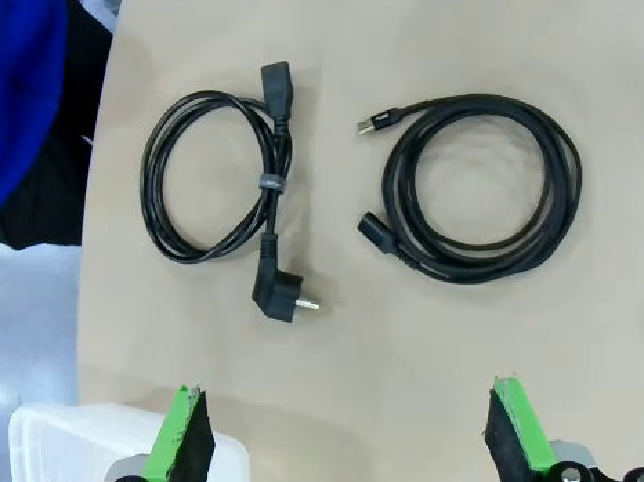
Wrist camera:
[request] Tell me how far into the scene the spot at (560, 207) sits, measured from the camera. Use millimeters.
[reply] 326 millimeters
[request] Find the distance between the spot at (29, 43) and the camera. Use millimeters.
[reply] 544 millimeters
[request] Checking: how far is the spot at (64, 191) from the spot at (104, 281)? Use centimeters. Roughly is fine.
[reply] 30 centimeters
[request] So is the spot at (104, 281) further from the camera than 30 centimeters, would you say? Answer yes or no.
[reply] yes
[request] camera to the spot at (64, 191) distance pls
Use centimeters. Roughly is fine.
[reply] 68 centimeters
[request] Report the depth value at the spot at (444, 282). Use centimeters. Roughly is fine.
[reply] 36 centimeters
